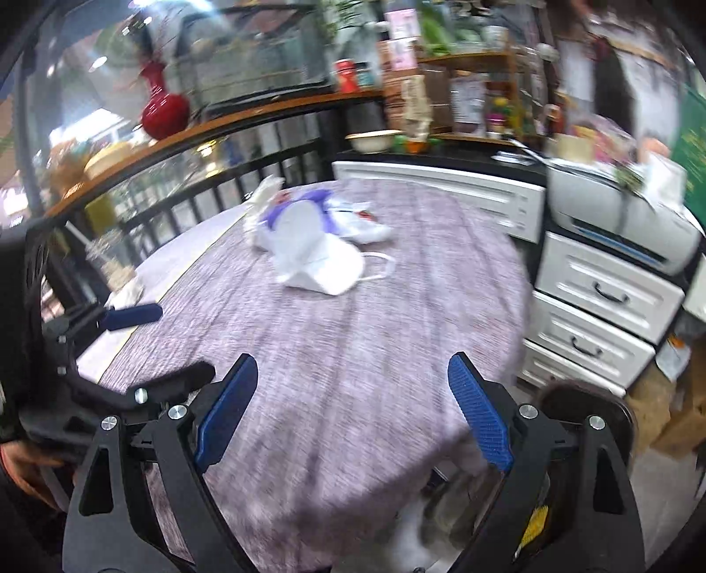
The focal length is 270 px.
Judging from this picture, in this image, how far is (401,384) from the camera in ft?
0.638

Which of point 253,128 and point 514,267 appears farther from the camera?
point 253,128

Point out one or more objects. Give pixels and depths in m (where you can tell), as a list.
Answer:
- black railing (199, 198): 1.237 m
- bag (305, 211): 0.307 m
- mask (320, 260): 0.336 m
- dark trash bin (587, 406)

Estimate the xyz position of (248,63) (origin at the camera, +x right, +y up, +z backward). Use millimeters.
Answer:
(-525, 1098, -928)

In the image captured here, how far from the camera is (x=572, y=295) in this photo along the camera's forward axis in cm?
53.9

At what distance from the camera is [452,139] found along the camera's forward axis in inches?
31.46

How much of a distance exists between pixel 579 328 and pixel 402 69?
1076 mm

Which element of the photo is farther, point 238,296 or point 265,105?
point 265,105

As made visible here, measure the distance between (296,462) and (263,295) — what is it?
214 mm

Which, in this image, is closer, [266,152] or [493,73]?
[493,73]

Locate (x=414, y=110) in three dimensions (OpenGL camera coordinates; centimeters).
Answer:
(18.5, 53.7, -69.4)

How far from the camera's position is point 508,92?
62.4 cm

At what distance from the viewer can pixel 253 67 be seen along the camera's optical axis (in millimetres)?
952

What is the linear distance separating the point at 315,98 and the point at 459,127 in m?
0.543

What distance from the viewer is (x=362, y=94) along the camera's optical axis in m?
0.965

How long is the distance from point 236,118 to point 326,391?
2.907 feet

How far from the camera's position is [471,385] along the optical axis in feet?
0.295

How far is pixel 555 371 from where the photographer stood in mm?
640
